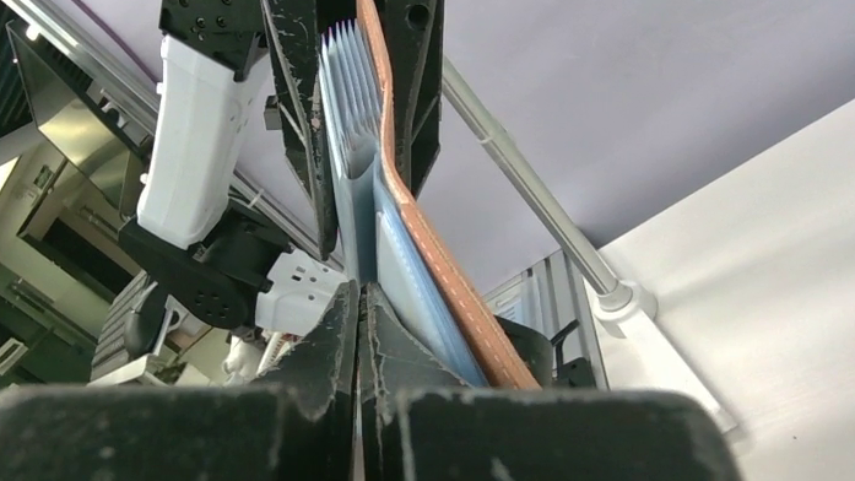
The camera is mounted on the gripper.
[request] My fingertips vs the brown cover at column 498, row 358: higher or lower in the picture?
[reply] higher
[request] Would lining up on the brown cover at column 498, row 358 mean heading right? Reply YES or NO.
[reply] YES
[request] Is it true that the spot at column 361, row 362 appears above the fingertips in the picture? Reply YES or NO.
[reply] NO
